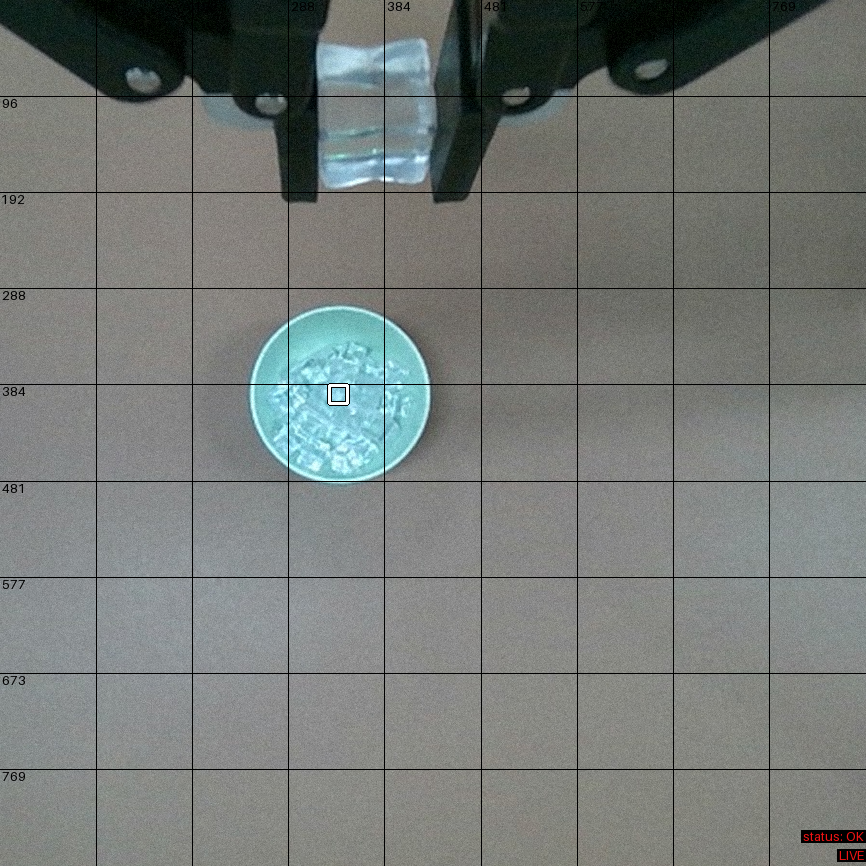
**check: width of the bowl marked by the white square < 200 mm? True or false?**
True

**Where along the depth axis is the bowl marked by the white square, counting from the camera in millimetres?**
That's 582 mm.

